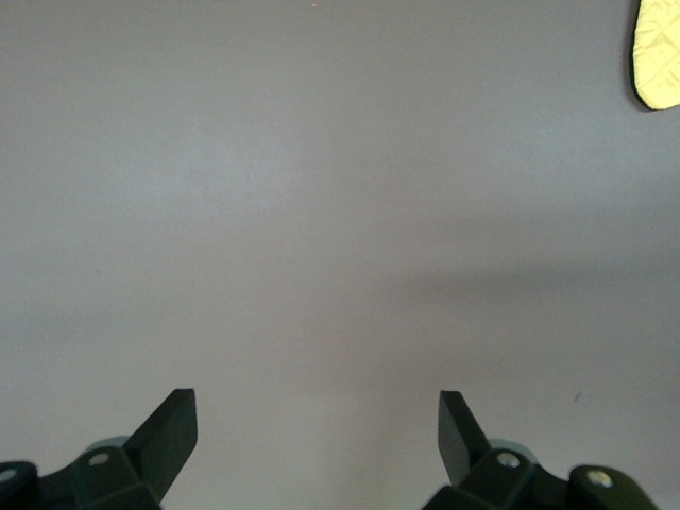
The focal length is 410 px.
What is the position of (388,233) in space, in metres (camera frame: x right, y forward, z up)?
(0.064, 0.587, 0.037)

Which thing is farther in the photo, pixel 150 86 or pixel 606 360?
pixel 606 360

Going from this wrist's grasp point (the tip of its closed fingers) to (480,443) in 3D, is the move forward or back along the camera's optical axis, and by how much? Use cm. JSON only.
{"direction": "back", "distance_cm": 4.9}

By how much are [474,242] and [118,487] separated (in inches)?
21.82

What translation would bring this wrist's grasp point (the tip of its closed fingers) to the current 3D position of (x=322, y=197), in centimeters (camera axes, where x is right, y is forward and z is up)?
(-1.9, 41.7, 15.0)

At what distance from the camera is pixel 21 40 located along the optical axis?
0.559 metres

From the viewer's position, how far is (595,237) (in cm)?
58.4

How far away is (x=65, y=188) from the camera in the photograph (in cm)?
59.0

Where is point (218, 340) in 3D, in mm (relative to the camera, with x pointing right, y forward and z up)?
(-189, 621, -122)

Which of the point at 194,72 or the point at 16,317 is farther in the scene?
the point at 16,317

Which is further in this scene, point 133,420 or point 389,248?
point 133,420

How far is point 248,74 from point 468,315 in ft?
1.508

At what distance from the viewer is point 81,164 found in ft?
1.915

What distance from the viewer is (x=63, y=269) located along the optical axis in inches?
23.99

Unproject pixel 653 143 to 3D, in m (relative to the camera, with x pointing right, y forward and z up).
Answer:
(0.427, 0.562, 0.159)

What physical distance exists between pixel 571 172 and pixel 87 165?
683 millimetres

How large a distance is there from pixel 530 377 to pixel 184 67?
0.671 metres

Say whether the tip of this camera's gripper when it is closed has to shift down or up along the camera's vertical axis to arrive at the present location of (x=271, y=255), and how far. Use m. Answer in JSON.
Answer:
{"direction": "up", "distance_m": 0.068}

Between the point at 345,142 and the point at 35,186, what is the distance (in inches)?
17.82

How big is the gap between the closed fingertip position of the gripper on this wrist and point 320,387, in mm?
484

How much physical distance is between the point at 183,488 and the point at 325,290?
1.336 ft

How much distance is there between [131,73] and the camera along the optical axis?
0.562 m

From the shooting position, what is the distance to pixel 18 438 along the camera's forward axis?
2.153ft

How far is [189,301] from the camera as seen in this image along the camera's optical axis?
0.612 meters

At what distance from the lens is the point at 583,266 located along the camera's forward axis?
59.1 centimetres
